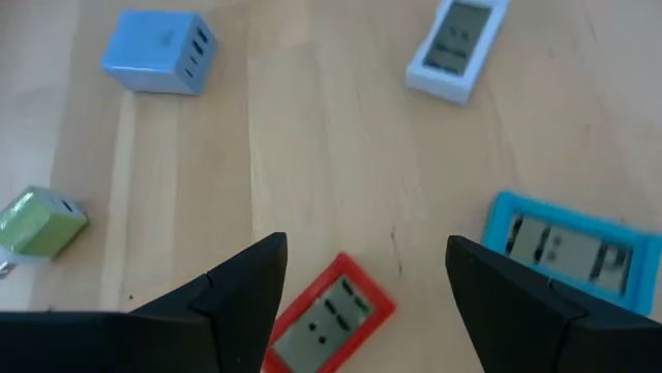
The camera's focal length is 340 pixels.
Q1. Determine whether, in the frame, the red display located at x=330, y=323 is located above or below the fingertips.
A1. below

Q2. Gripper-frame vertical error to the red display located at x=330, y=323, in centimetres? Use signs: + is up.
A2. -5.6

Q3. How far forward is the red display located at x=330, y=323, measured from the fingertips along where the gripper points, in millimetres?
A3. 28

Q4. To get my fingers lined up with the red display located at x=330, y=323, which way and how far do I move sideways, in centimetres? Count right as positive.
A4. -1.2

